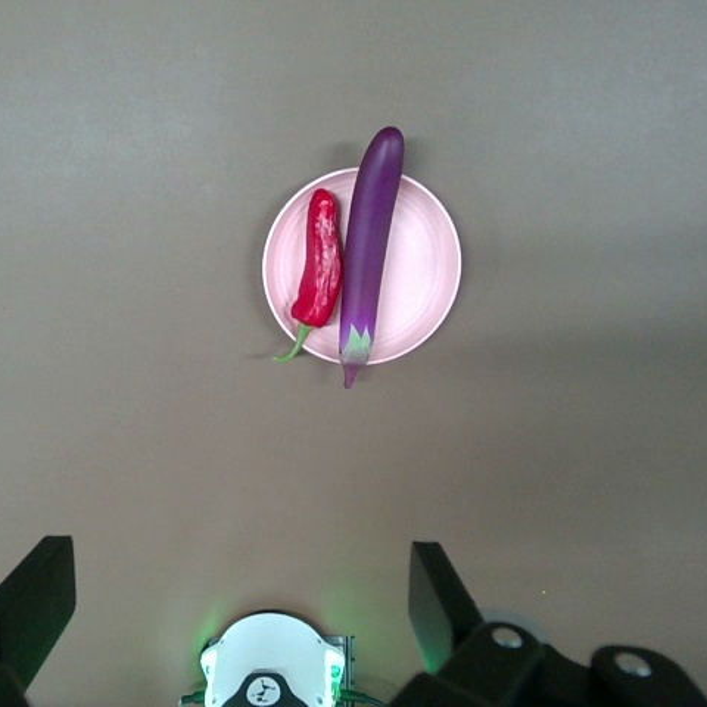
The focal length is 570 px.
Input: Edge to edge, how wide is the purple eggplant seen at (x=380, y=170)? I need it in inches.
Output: 1.4 in.
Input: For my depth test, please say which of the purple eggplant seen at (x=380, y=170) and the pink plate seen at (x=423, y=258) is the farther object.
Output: The pink plate.
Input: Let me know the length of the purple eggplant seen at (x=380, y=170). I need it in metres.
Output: 0.244 m.
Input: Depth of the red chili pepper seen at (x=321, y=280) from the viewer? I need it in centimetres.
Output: 56.3 cm.
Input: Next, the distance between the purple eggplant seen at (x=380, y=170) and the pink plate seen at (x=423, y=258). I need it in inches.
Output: 4.7 in.
